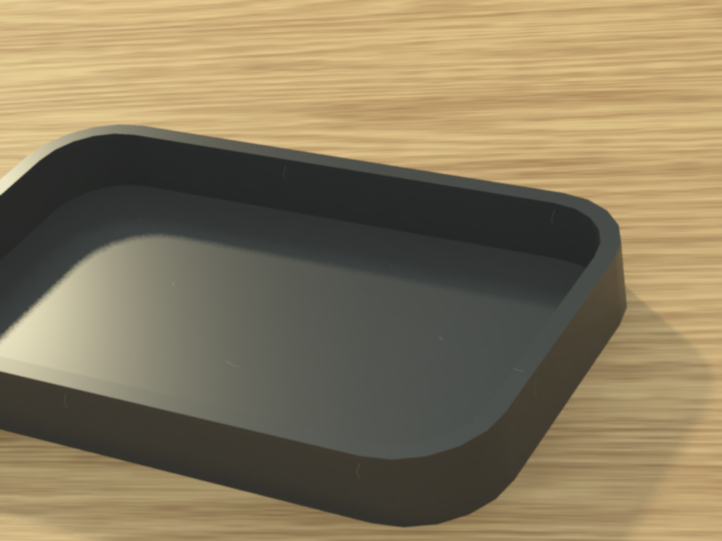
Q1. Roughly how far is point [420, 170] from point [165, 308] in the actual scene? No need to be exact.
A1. 10 centimetres

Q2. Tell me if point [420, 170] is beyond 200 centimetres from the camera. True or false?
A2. false

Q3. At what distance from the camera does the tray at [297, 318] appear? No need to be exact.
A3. 68 centimetres

